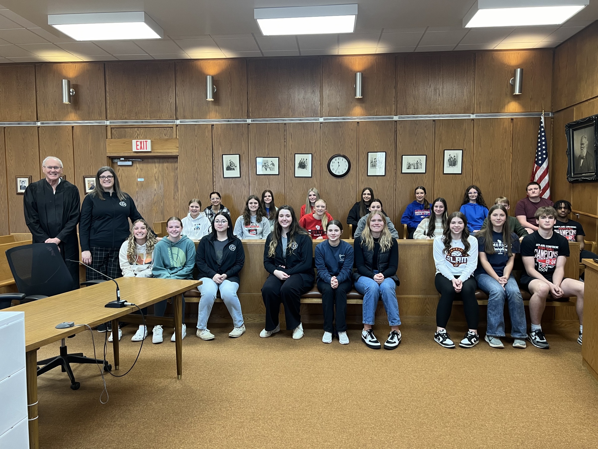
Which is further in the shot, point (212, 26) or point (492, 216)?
point (212, 26)

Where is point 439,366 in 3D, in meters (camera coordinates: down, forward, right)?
(1.23, 3.36, 1.22)

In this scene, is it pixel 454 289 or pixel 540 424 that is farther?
pixel 454 289

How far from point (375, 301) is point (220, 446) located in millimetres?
2187

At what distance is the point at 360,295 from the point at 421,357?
843 mm

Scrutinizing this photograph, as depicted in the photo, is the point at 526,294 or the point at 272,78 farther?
the point at 272,78

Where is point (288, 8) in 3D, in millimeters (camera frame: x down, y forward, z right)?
(-2801, 5000, -137)

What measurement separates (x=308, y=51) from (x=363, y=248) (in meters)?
4.22

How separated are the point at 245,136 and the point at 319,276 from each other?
13.0 ft

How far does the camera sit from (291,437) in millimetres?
2342

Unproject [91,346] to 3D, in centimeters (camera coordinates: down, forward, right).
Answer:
(125, 394, -213)

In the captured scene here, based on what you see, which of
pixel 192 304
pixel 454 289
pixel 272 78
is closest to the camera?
pixel 454 289

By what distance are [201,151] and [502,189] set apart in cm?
558

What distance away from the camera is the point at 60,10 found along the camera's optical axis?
16.5ft

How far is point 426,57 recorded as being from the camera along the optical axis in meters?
6.86

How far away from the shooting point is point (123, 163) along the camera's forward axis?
7.56m

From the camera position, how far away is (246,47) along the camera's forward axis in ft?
21.7

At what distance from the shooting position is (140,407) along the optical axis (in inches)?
107

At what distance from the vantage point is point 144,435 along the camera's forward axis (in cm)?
237

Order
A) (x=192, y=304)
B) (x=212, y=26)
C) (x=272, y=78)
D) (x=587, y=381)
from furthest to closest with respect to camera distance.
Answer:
(x=272, y=78) > (x=212, y=26) > (x=192, y=304) > (x=587, y=381)

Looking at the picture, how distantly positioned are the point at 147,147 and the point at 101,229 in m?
3.48

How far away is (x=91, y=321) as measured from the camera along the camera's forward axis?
7.06 ft

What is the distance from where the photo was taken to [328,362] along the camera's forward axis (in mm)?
3461
